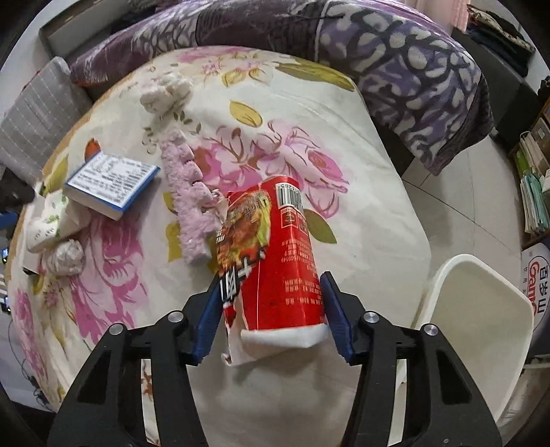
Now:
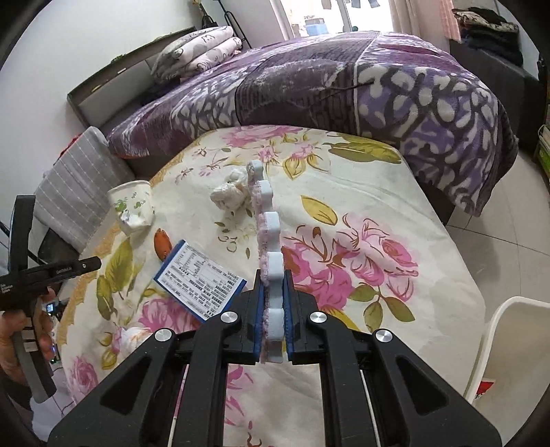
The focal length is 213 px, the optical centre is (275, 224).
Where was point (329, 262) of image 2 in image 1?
[243, 163]
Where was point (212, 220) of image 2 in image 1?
[141, 126]
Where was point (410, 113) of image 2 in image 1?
[376, 51]
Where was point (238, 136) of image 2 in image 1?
[190, 54]
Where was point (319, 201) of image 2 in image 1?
[247, 106]
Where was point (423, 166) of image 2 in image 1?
[381, 107]
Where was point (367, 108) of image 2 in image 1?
[330, 38]
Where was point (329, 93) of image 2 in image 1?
[293, 19]
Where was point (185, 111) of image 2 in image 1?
[147, 33]
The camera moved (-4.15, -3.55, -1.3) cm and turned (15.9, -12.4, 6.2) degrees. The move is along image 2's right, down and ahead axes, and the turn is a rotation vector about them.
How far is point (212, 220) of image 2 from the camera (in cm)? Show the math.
Same point in image 1: (141, 126)
Lens distortion: too large to triangulate
Estimated depth ≈ 27.1 cm
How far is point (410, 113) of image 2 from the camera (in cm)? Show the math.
Same point in image 1: (376, 51)
Lens distortion: too large to triangulate
Estimated depth ≈ 24.8 cm
